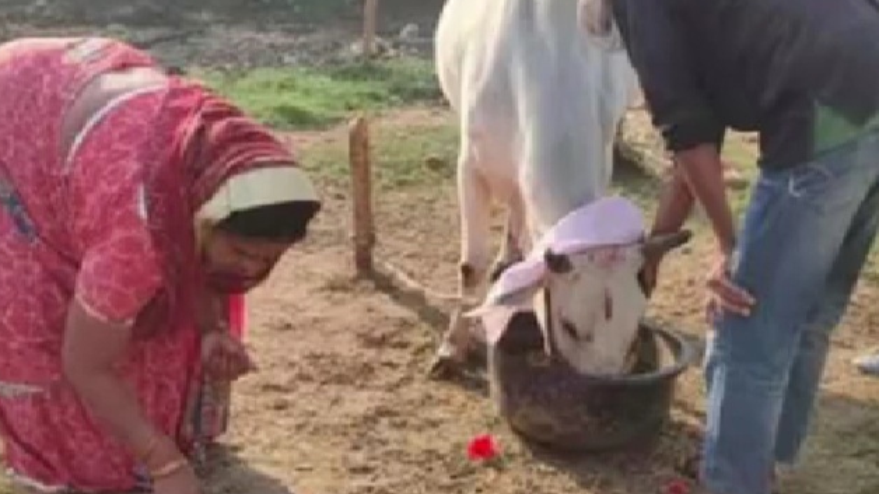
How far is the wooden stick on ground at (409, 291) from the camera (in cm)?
463.3
